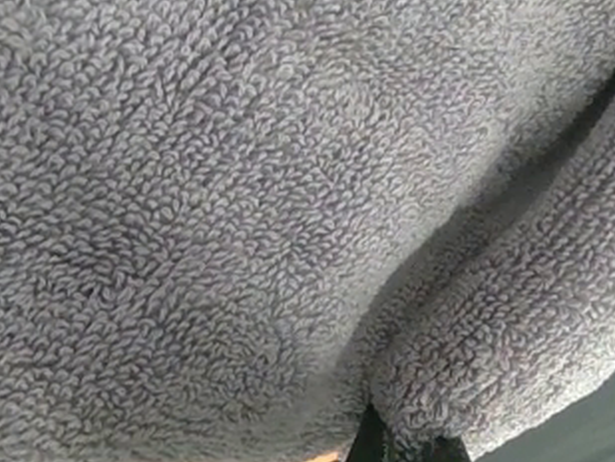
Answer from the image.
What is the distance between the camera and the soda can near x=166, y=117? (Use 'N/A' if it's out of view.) N/A
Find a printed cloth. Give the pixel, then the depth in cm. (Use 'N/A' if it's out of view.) N/A
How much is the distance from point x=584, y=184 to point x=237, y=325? 6.8 centimetres
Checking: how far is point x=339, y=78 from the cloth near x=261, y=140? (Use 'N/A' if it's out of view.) 1.5 centimetres
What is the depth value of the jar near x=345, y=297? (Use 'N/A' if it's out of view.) N/A
